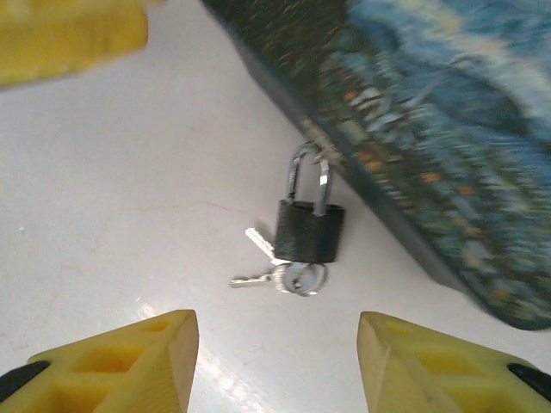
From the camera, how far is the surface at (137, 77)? Roughly 211 mm.
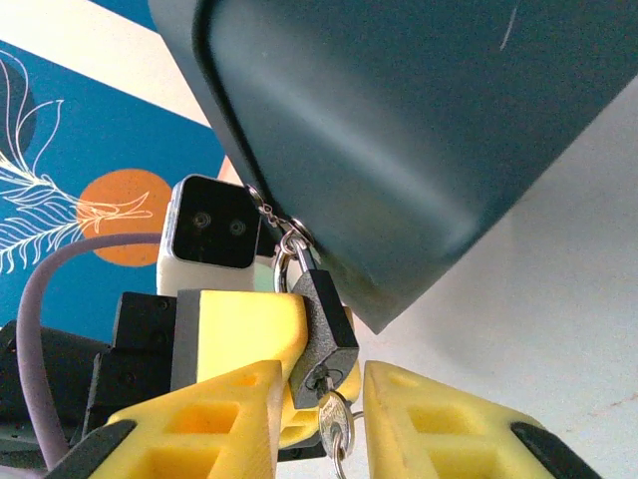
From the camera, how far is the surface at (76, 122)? Roughly 605 mm.
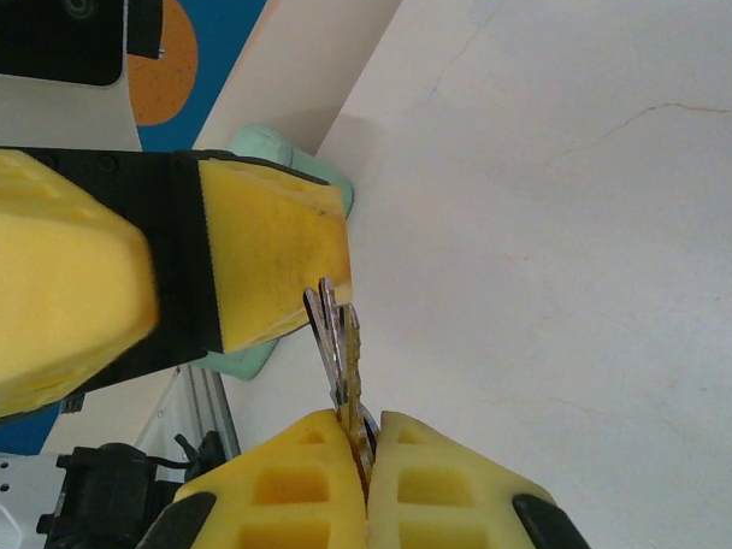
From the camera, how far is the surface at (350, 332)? Roughly 86 mm.
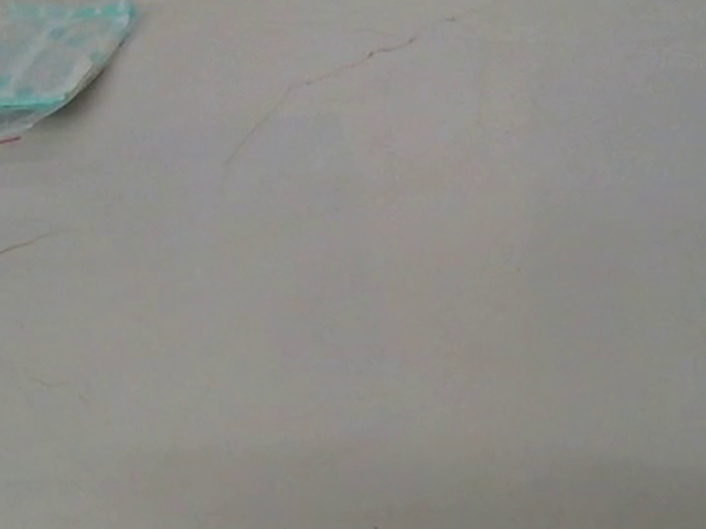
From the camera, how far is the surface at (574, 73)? Roughly 282 mm.
